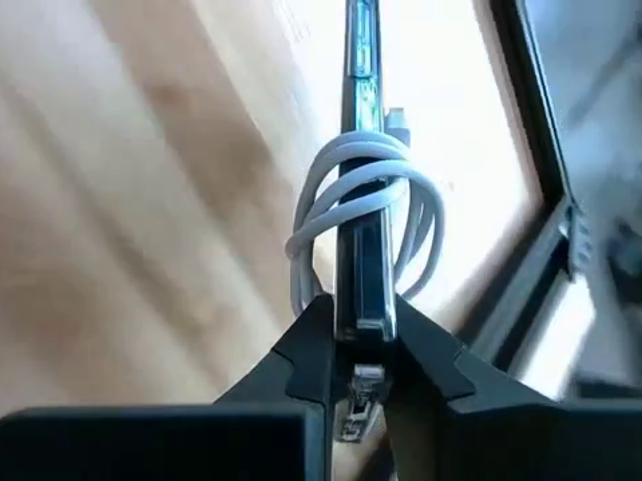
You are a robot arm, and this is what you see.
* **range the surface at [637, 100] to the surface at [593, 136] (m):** 1.002
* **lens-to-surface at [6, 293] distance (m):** 0.143
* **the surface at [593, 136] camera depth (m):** 2.836
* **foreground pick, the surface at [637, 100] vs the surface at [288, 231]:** surface at [288, 231]
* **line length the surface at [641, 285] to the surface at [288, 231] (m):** 3.425
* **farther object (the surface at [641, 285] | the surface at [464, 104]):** surface at [641, 285]
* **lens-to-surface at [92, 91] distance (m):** 0.162
